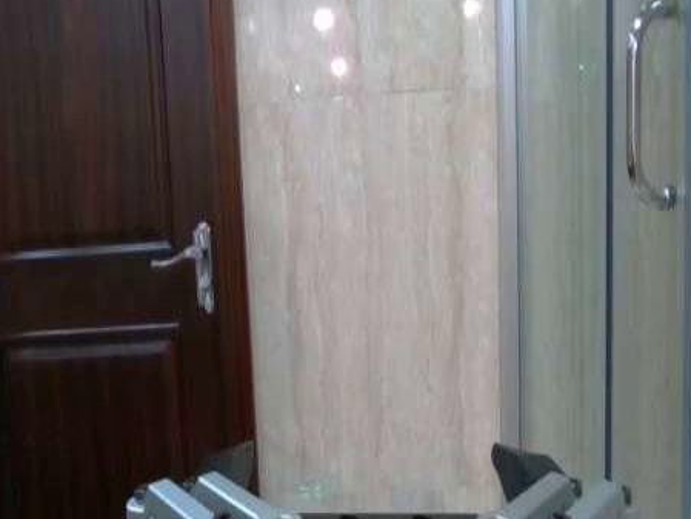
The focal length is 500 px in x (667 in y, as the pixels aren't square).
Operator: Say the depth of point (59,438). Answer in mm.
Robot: 1165 millimeters.
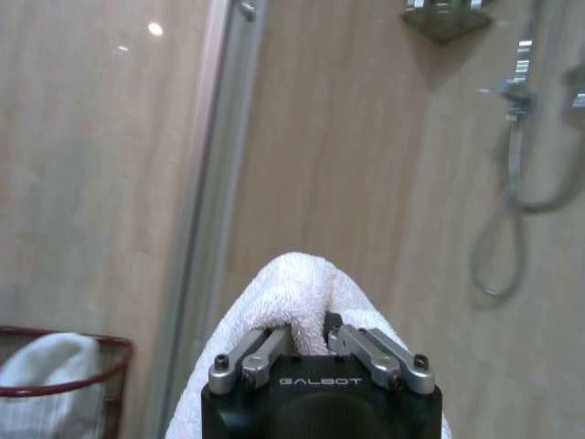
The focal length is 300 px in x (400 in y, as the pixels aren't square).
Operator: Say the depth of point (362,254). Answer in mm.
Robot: 1045 millimeters.
